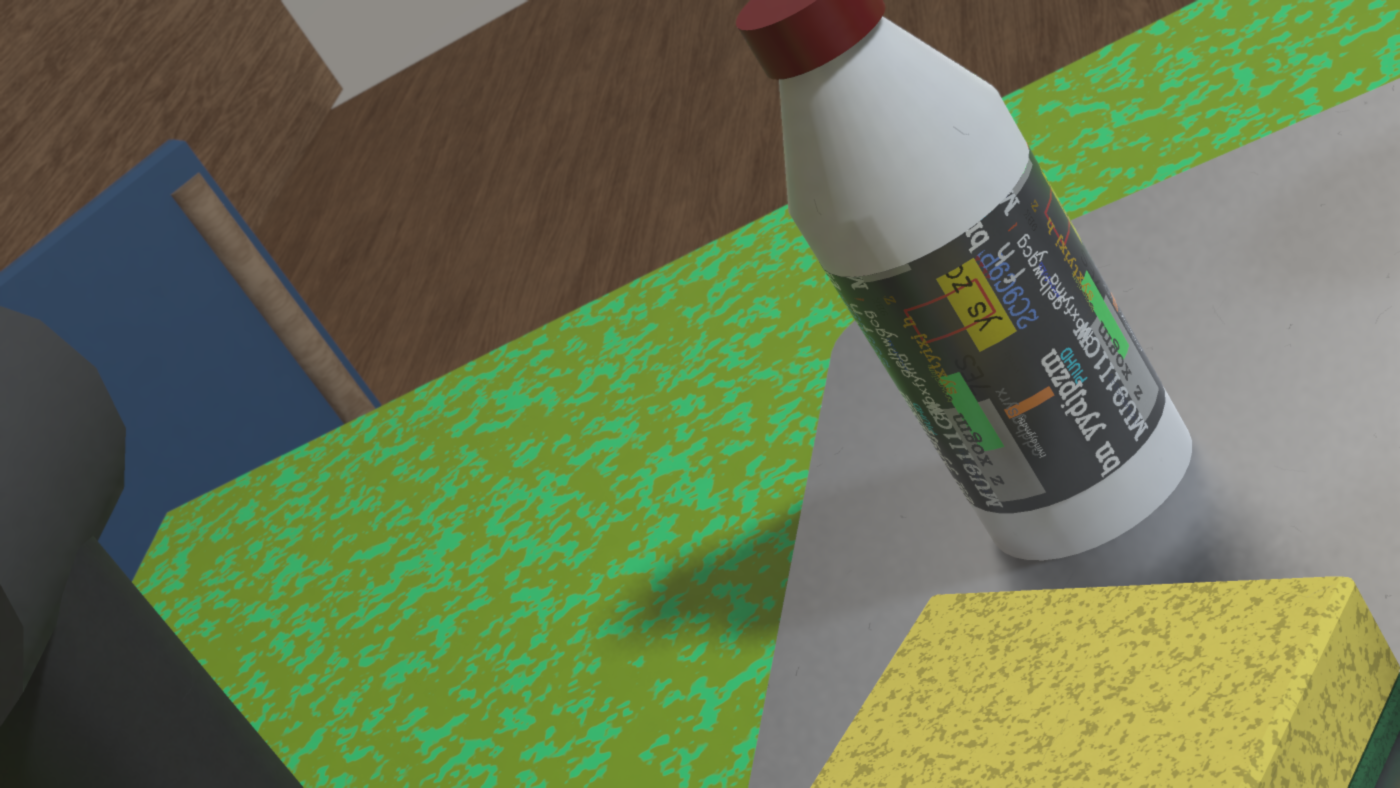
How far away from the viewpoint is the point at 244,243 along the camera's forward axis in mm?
1751

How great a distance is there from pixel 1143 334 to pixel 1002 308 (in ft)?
0.349

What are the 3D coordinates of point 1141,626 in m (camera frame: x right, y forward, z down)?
(0.085, 0.443, 0.045)

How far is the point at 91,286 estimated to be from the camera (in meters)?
1.706

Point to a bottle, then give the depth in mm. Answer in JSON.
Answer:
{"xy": [967, 279], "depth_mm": 499}

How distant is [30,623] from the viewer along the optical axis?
401mm

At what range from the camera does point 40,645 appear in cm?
41.1

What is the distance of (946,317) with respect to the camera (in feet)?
1.653

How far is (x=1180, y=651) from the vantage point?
43.0cm

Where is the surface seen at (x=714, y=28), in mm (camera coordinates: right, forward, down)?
(27, 4223, -672)

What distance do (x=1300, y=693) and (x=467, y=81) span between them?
455.4cm

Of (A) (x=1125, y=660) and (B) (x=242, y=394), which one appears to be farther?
(B) (x=242, y=394)

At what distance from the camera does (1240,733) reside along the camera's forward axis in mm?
403

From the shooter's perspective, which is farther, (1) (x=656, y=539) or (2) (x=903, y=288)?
(1) (x=656, y=539)

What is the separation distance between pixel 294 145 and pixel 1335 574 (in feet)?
15.662

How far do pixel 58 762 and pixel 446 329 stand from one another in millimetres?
3291

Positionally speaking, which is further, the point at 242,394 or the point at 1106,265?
the point at 242,394

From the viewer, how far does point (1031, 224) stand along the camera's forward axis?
50.3 centimetres
